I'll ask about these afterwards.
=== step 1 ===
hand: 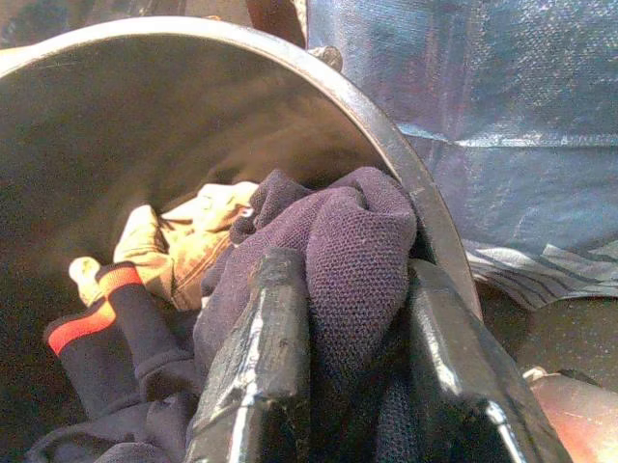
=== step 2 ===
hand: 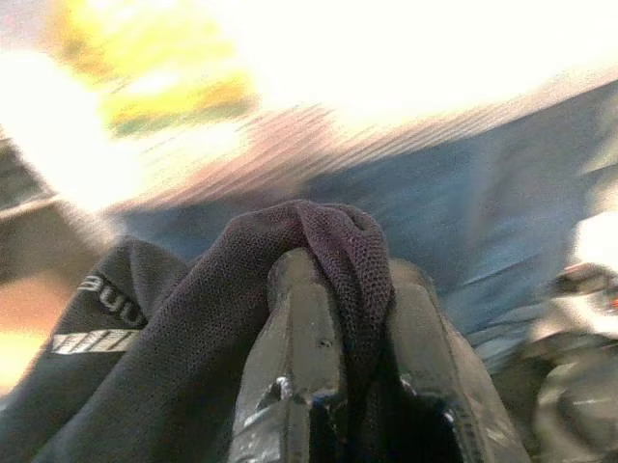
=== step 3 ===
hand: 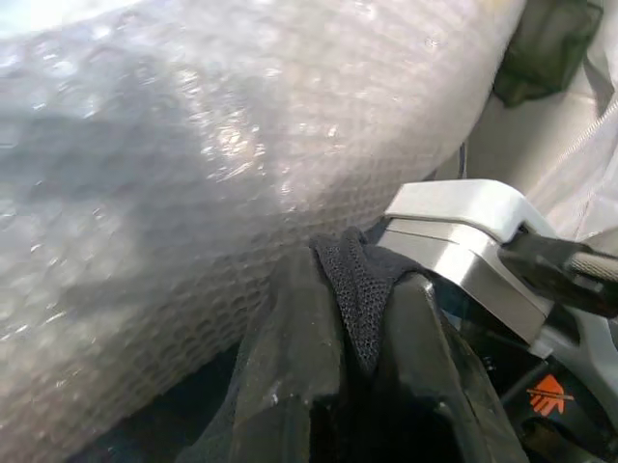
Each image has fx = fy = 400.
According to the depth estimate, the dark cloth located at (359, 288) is 0.073m from the camera.
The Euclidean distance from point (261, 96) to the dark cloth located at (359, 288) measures 0.068m.
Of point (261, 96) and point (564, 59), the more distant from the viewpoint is point (564, 59).
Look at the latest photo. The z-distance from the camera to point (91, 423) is 0.150m.
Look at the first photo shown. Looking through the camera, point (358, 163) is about 0.166m away.
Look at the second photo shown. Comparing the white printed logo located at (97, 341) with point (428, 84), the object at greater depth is point (428, 84).
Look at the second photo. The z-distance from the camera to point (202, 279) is 0.097m.
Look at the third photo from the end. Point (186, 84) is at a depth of 0.194m.
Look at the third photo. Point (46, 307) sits 0.105m from the camera.
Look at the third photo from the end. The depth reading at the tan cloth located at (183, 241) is 0.291m.
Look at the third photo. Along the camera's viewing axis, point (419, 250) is 0.091m out.
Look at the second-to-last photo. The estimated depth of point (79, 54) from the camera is 0.161m.
